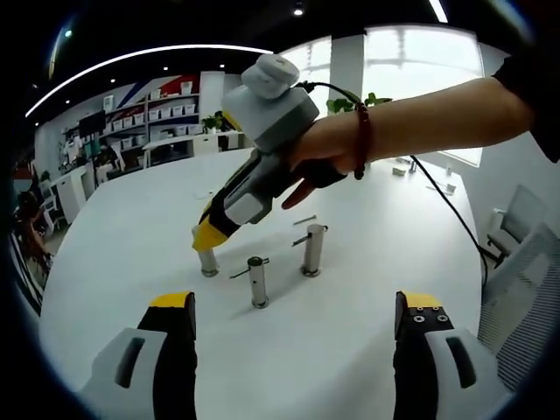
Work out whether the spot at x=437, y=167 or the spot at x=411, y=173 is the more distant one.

The spot at x=437, y=167.

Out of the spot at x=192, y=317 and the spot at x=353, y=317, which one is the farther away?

The spot at x=353, y=317.

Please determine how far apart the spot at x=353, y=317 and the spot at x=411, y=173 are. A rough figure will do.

91 cm.

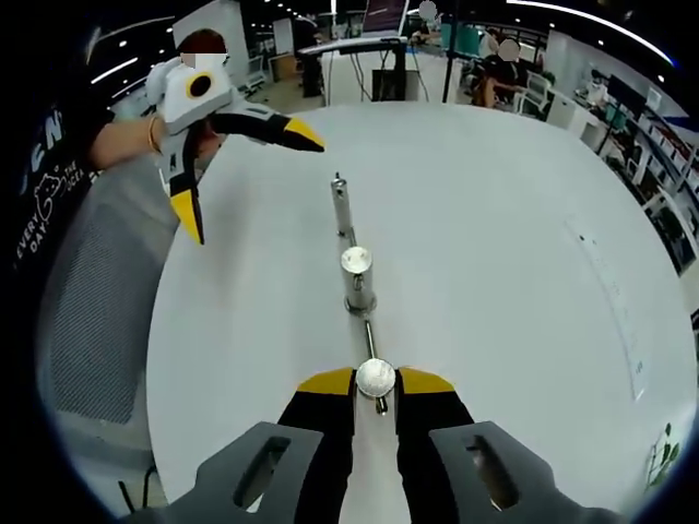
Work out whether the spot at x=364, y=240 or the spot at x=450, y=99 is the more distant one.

The spot at x=450, y=99.

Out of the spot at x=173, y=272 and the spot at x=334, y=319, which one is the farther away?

The spot at x=173, y=272.

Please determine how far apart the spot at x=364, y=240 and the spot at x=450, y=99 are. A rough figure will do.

206 cm.

